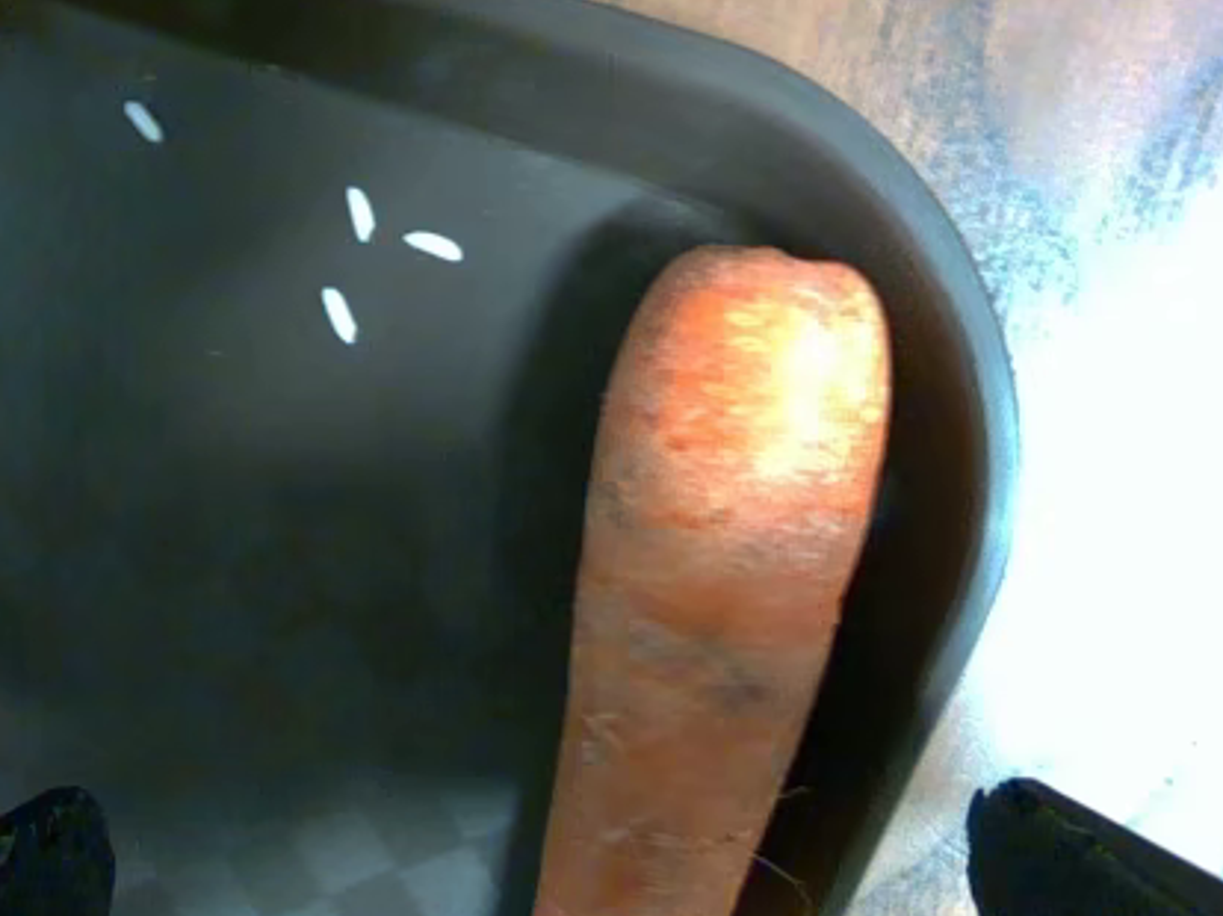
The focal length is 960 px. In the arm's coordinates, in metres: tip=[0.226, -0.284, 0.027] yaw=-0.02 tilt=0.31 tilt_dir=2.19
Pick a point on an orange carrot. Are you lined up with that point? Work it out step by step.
Orange carrot: pixel (748, 391)
Where the gripper would land: (556, 772)
Error right in the image ≈ 0.019 m
Error up in the image ≈ 0.043 m
Image right, in the arm's axes = (cos(yaw), sin(yaw)) = (cos(-0.02), sin(-0.02)) = (1.000, -0.020)
Image up, in the arm's axes = (-sin(yaw), cos(yaw)) = (0.020, 1.000)
Move = error right × image right + error up × image up = 0.019 × (1.000, -0.020) + 0.043 × (0.020, 1.000) = (0.020, 0.043) m
New position = tip + move = (0.226, -0.284) + (0.020, 0.043) = (0.246, -0.241) m
Length of the move = √(0.020² + 0.043²) = 0.047 m
Lined up (within 0.02 m)? 0.047 ≥ 0.02, so no
